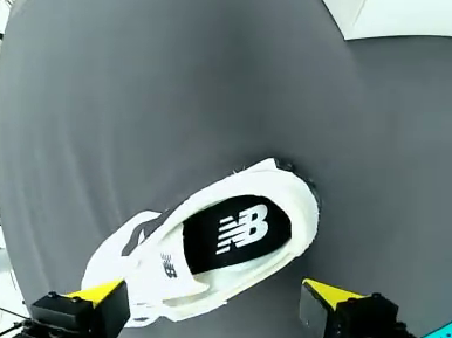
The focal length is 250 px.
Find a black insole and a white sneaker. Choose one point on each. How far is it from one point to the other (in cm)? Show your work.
Black insole: pixel (238, 230), depth ≈ 21.7 cm
White sneaker: pixel (257, 211), depth ≈ 21.1 cm
Difference across the image ≈ 2.4 cm
Depth difference = 21.7 - 21.1 = 0.6 cm
Straight-line distance = √(difference across the image² + depth difference²) = √(2.4² + 0.6²) = 2.5 cm
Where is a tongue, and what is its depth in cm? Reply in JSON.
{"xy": [163, 277], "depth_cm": 17.4}
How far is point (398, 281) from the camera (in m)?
0.216
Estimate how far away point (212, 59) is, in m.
0.251
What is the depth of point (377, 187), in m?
0.219
